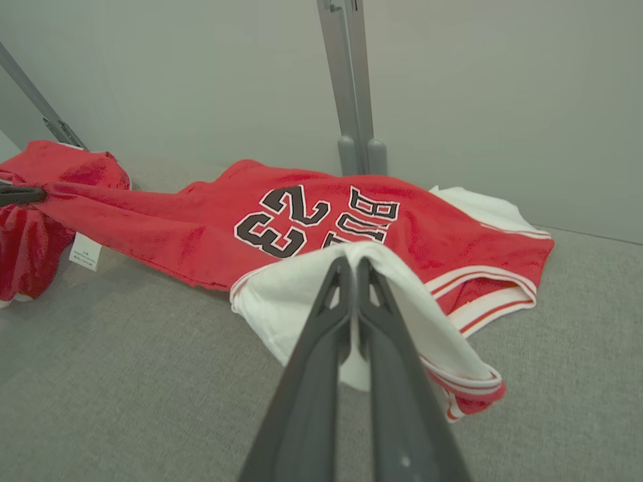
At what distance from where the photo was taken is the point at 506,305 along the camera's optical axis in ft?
0.864

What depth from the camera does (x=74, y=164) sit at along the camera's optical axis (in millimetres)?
439

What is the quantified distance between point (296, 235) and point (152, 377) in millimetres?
179

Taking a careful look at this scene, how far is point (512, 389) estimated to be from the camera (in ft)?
0.733

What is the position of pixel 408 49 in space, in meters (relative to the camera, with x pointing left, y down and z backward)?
(-0.140, -0.307, -0.518)

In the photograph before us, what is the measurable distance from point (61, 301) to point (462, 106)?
2.036 ft

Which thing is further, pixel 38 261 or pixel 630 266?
pixel 38 261

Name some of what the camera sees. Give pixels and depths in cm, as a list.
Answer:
- garment [183, 228]: 31.4 cm
- grey metal post [350, 88]: 61.8 cm

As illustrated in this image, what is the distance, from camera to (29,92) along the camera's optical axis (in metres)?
1.035

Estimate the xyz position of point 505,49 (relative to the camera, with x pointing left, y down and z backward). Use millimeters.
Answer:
(-267, -280, -456)

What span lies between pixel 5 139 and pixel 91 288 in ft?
2.657

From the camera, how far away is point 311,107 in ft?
2.249

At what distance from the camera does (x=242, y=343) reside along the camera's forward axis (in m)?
0.283

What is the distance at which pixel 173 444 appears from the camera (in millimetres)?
244

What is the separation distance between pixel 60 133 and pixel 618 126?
58.89 inches

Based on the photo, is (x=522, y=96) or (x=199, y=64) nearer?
(x=522, y=96)

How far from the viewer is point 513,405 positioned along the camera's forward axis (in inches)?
8.53

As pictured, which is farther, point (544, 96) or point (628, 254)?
point (544, 96)
